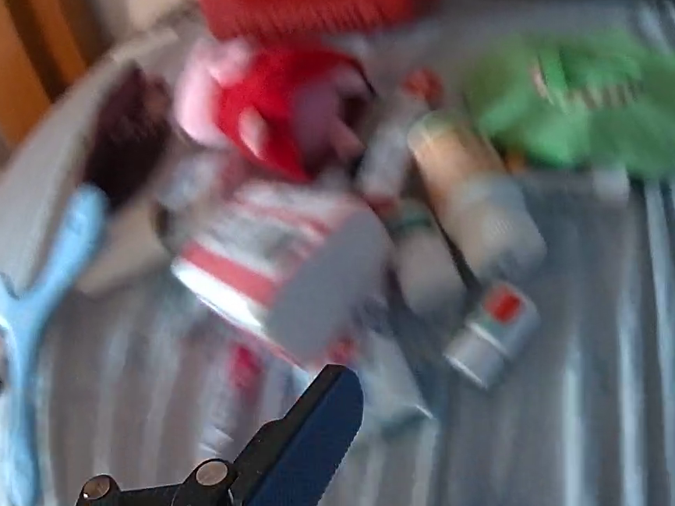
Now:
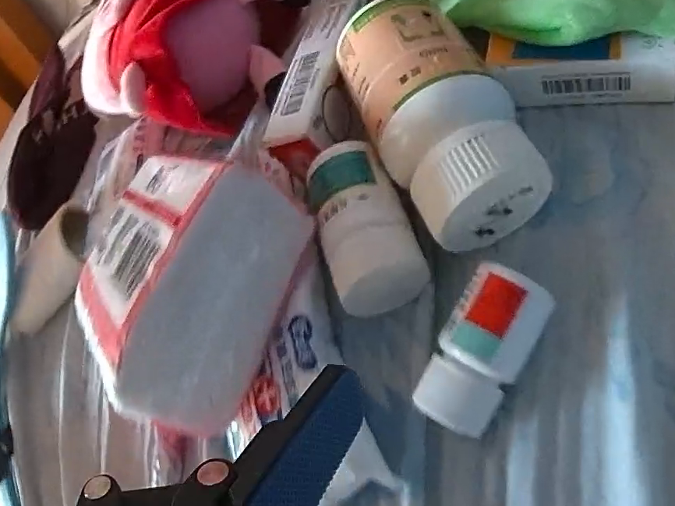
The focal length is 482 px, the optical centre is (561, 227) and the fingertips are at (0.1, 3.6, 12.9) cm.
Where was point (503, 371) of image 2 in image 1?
[506, 348]
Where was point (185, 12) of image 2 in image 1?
[299, 89]
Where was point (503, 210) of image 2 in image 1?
[515, 262]
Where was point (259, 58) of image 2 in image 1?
[338, 131]
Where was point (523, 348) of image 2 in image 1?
[518, 337]
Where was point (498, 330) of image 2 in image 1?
[506, 321]
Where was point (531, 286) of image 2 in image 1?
[527, 300]
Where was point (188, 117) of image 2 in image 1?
[293, 167]
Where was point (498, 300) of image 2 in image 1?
[507, 304]
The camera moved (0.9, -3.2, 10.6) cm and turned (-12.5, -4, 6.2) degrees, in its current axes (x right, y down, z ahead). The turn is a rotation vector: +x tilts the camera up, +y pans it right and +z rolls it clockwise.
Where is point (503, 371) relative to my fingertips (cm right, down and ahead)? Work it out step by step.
Match in image 1: (506, 348)
Lens distortion: small
With the camera's turn undone = (506, 348) rotated by (12.5, 4, -6.2) degrees = (548, 243)
Parallax in y = 243 - 371 = -128 px
Pixels from centre = 243 - 227 = 16 px
Depth = (focal length * move down - pixels from centre * move ahead) / parallax = (482 * (-3.2) - 16 * 10.6) / (-128) = (-1542.4 - 169.6) / (-128) = -1712 / (-128) = 13.4 cm
Right of the camera: about -1.7 cm
Down from the camera: about 4.2 cm
From the fingertips = (right, down, depth) - fingertips = (-1.7, 4.2, 13.4) - (0.1, 3.6, 12.9) = (-1.8, 0.6, 0.5) cm
Between the fingers? yes
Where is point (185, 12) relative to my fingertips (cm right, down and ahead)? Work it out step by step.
Match in image 1: (299, 89)
Lens distortion: too large to triangulate
Estimated depth: about 15.5 cm
Right of the camera: about -17.4 cm
Down from the camera: about -10.0 cm
From the fingertips = (right, down, depth) - fingertips = (-17.4, -10.0, 15.5) - (0.1, 3.6, 12.9) = (-17.5, -13.6, 2.6) cm
Between the fingers? no
